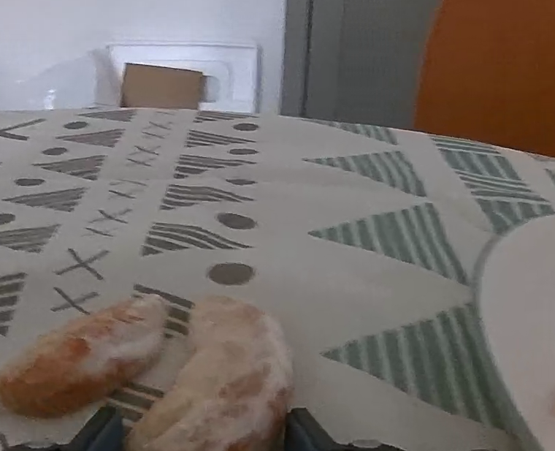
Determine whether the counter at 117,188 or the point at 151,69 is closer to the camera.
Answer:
the counter at 117,188
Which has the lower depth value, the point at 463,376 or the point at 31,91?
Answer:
the point at 463,376
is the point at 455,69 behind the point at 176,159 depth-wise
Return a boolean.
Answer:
true
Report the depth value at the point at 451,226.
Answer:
29.0 cm
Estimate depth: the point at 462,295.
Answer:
23.7 cm
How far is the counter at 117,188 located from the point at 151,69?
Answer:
138.2 cm
